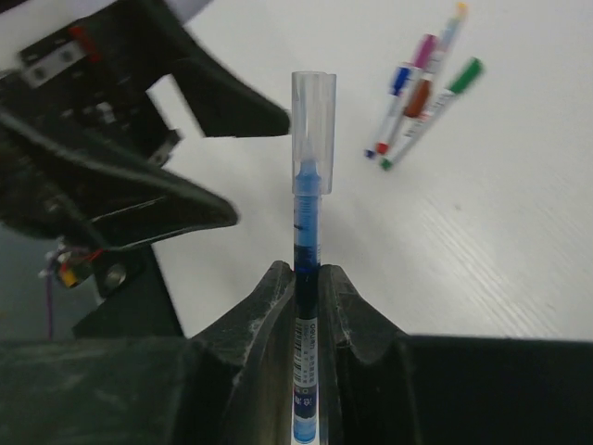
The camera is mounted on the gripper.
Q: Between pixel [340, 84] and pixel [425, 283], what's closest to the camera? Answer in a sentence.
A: From the camera's viewpoint, the closer of pixel [340, 84] and pixel [425, 283] is pixel [425, 283].
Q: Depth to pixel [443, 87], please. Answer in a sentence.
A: The depth of pixel [443, 87] is 39.5 centimetres.
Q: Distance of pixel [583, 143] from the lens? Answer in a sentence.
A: Relative to the camera, pixel [583, 143] sits at a depth of 32.2 centimetres.
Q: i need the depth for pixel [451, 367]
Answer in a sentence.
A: The camera sees pixel [451, 367] at a depth of 3.1 centimetres.
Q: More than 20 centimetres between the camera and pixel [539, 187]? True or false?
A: True
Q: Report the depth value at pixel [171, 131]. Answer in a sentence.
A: The photo places pixel [171, 131] at a depth of 28.3 centimetres.
